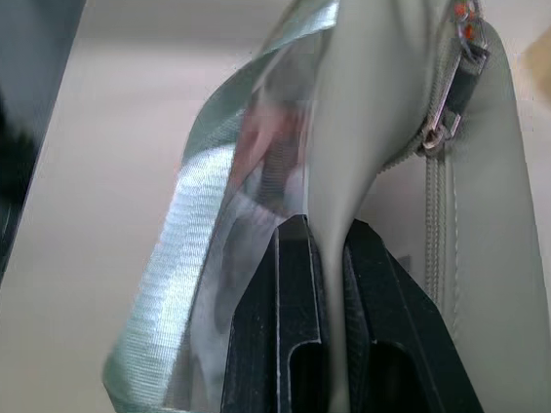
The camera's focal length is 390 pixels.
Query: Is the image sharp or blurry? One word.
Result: Blurry
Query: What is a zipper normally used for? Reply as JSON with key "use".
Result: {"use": "opening and closing a bag or garment"}
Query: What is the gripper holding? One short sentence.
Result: The gripper is pinching a fold of soft grey material on a pouch.
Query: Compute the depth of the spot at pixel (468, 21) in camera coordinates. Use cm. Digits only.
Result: 11.5
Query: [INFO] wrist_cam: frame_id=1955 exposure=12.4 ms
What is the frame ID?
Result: Frame ID 1955
